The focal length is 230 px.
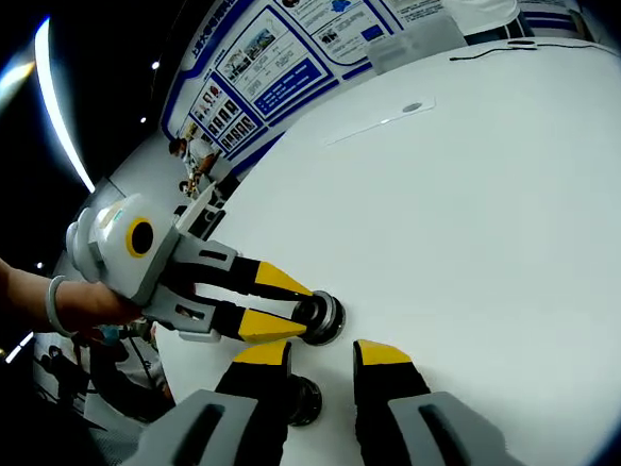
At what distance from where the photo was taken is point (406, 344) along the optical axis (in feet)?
0.39

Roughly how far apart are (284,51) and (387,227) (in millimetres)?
2429

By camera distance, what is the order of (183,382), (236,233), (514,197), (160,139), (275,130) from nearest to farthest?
(514,197) < (183,382) < (236,233) < (275,130) < (160,139)

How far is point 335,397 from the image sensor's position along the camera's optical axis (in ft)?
0.41

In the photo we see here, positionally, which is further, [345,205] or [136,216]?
[345,205]

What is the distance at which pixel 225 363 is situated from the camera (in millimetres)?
217

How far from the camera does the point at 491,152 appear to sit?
6.39 inches

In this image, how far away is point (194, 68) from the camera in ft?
7.18

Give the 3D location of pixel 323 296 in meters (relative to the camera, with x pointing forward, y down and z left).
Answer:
(0.169, 0.049, -0.010)

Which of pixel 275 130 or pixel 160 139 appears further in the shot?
pixel 160 139

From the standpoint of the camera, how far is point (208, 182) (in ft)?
7.31

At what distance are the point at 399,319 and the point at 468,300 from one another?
49 mm

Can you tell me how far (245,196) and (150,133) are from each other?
4.72 metres

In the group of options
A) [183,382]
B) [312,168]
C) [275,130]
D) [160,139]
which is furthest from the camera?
[160,139]

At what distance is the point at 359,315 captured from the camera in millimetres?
159

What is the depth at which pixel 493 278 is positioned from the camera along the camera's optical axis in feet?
0.34

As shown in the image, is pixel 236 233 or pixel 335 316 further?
pixel 236 233

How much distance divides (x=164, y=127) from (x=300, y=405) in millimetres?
5055

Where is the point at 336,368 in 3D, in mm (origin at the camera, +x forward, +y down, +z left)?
(139, 97, -18)

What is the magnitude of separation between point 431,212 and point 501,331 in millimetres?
118

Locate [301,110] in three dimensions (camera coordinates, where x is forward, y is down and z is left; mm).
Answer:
(2341, -1424, 119)

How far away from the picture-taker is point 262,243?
0.35m

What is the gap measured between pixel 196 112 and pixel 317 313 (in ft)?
12.69
